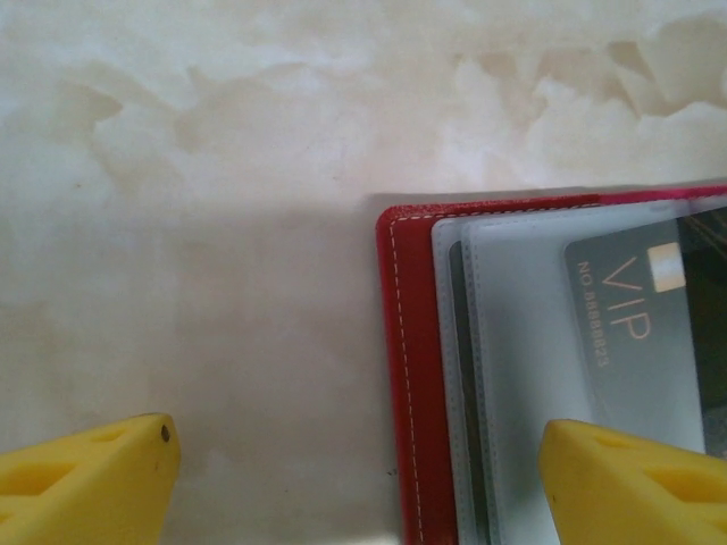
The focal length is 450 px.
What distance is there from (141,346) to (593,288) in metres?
0.10

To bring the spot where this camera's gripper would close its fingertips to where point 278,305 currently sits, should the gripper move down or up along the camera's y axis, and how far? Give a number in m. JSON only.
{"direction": "up", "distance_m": 0.027}

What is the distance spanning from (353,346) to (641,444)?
0.06m

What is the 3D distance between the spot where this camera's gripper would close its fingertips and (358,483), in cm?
1.9

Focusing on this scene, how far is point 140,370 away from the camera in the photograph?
0.10 metres

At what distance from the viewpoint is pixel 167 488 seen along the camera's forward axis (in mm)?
90

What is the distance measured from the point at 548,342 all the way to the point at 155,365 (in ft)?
0.29

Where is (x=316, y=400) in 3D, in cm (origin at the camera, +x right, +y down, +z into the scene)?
(-0.9, 2.9, 10.4)

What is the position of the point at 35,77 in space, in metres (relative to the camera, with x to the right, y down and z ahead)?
(-0.070, -0.043, 0.096)

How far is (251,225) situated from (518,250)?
0.06m

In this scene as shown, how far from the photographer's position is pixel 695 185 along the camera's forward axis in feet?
0.39

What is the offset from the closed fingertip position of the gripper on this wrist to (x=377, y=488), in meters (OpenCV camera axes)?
(0.004, 0.016, 0.012)

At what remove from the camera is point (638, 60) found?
118 millimetres

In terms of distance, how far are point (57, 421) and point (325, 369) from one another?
59 millimetres

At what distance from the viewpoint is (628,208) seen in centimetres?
10.8

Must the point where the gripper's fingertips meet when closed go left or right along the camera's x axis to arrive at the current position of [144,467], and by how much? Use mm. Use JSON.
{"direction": "left", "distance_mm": 39}

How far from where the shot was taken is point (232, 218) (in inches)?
4.01

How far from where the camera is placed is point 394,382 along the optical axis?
10.5 centimetres

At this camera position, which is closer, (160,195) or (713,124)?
(160,195)

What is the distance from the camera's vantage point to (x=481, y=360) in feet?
0.34

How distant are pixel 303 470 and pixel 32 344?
2.59 inches

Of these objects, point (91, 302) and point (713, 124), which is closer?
point (91, 302)

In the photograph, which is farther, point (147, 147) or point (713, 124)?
point (713, 124)

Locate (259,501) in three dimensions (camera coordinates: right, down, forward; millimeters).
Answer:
(-22, 52, 102)

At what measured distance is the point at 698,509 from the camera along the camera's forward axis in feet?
0.19
